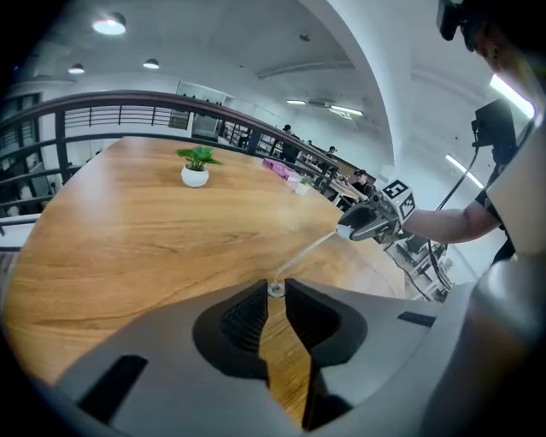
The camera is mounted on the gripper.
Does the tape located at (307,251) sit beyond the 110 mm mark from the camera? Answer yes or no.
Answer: Yes
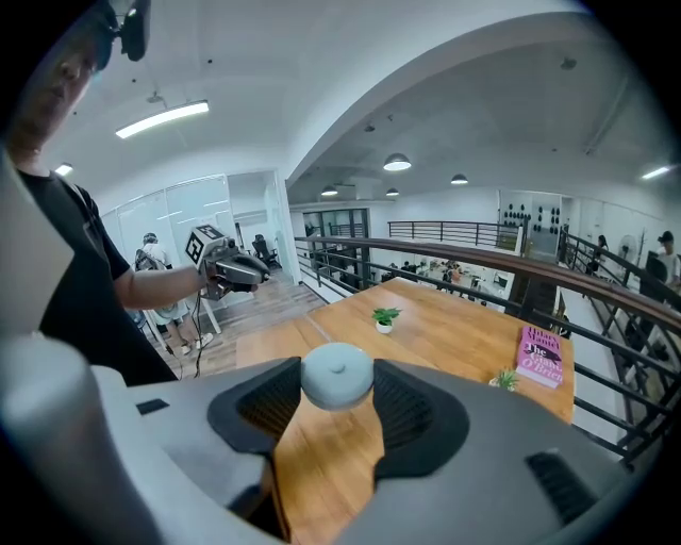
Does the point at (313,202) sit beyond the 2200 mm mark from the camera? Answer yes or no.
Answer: Yes
